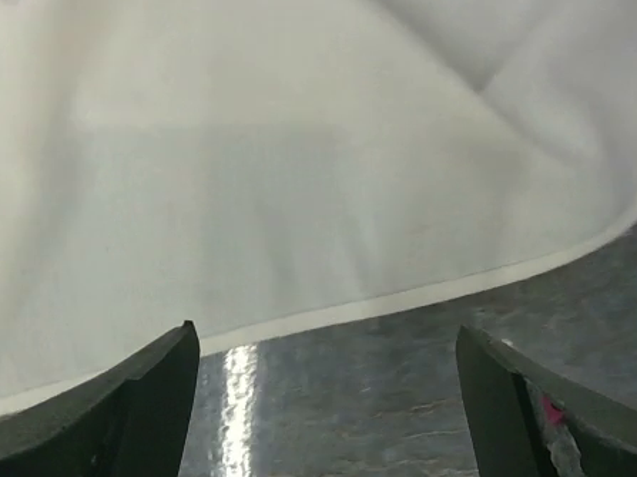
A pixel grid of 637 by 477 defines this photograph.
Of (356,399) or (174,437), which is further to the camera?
(356,399)

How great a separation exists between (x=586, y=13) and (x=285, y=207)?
6.22 inches

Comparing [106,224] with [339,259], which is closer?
[339,259]

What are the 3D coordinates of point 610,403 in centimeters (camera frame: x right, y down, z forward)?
(4.8, 2.7, 8.9)

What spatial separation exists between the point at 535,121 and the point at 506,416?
0.564ft

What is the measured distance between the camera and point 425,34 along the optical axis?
0.837ft

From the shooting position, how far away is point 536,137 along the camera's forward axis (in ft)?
0.798

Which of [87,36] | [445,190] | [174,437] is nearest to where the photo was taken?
[174,437]

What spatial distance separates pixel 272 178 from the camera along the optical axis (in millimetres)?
264

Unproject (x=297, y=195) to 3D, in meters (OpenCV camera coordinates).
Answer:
(-0.010, -0.020, 0.262)

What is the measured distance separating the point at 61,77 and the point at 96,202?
61 mm

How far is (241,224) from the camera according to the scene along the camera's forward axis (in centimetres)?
26.6

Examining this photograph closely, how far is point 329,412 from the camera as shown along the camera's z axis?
9.89 inches

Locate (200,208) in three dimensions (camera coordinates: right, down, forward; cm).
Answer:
(-5.7, -1.4, 27.0)

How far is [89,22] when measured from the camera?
0.271m

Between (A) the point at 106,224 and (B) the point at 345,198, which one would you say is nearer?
(B) the point at 345,198

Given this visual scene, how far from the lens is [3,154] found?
26.5cm

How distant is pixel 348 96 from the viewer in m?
0.260

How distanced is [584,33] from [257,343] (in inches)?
7.94

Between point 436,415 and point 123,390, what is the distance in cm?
17.5

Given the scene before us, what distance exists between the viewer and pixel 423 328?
0.807 feet

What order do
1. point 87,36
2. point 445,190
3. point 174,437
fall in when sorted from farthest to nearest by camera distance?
1. point 87,36
2. point 445,190
3. point 174,437

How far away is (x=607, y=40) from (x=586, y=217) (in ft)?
0.255
